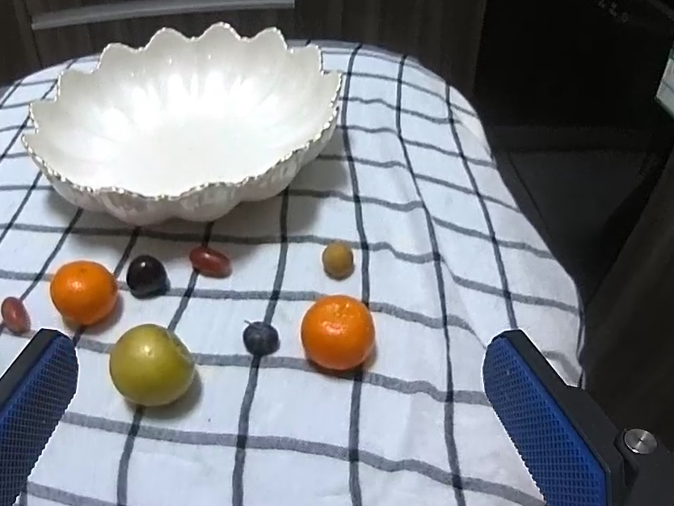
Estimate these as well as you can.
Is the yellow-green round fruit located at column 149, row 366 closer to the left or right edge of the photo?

left

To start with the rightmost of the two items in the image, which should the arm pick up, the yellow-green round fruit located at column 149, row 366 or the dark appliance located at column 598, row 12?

the dark appliance

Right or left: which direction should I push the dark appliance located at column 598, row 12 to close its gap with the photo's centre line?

left

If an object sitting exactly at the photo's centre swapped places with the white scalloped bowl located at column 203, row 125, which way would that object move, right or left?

left

